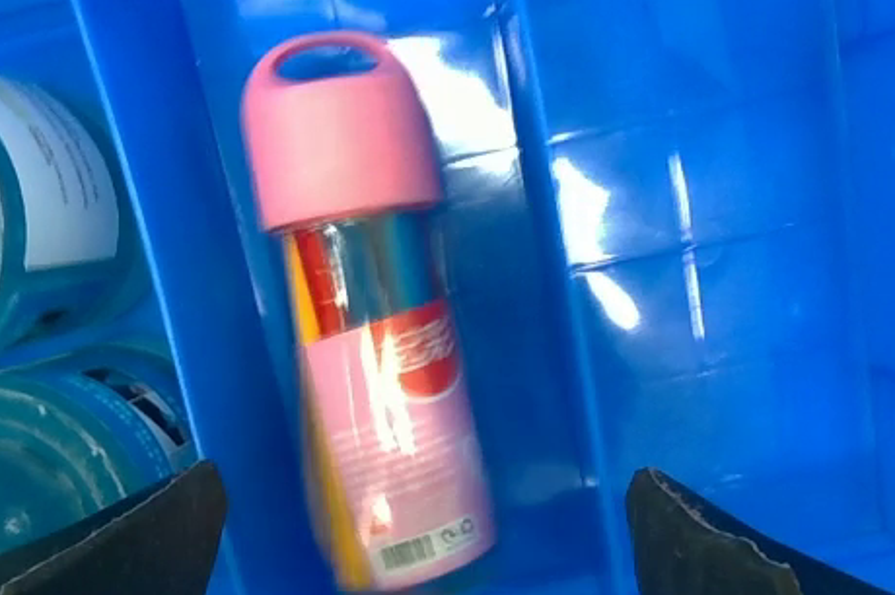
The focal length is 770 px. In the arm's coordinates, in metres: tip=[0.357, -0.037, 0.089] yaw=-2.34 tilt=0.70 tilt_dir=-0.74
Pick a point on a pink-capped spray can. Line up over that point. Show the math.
Pink-capped spray can: pixel (362, 312)
Where the gripper would land: (431, 453)
Offset right in the image: about -0.016 m
Offset up in the image: about 0.032 m
Image right, in the arm's axes = (cos(yaw), sin(yaw)) = (cos(-2.34), sin(-2.34)) = (-0.696, -0.718)
Image up, in the arm's axes = (-sin(yaw), cos(yaw)) = (0.718, -0.696)
Move = offset right * image right + offset up * image up = -0.016 * (-0.696, -0.718) + 0.032 * (0.718, -0.696) = (0.034, -0.011) m
Target = tip + move = (0.357, -0.037) + (0.034, -0.011) = (0.391, -0.048) m
Distance to move = sqrt(0.034^2 + (-0.011)^2) = 0.036 m
Lined up already (within 0.02 m)? 0.036 >= 0.02, so no
